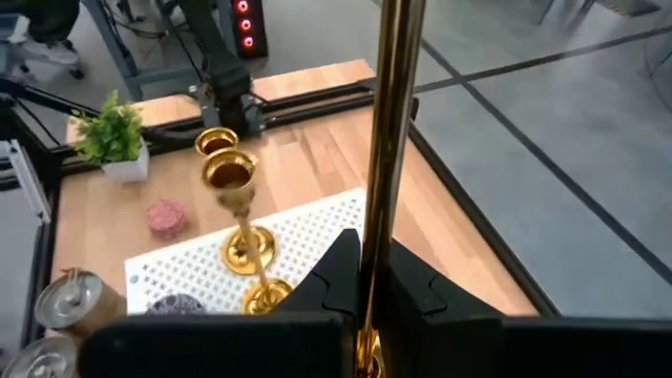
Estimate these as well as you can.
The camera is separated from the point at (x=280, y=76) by ninety centimetres.
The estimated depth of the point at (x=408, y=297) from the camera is seven centimetres.
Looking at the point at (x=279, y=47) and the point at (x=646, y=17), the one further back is the point at (x=646, y=17).
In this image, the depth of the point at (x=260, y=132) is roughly seventy-six centimetres.
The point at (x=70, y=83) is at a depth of two hundred eleven centimetres.
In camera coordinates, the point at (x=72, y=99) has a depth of two hundred two centimetres.
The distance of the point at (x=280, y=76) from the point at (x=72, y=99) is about one hundred eighty-three centimetres.
